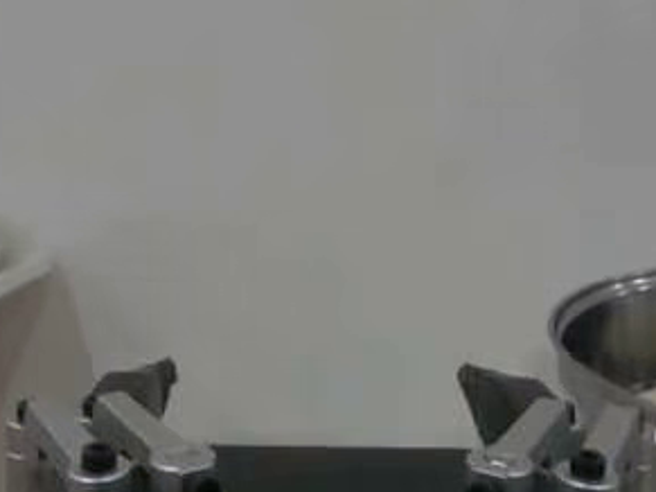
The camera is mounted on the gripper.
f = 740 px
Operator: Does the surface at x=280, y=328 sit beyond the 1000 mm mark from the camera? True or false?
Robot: False
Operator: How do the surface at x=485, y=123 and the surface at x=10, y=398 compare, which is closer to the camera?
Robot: surface at x=485, y=123
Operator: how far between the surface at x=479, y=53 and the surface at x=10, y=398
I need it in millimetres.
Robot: 619
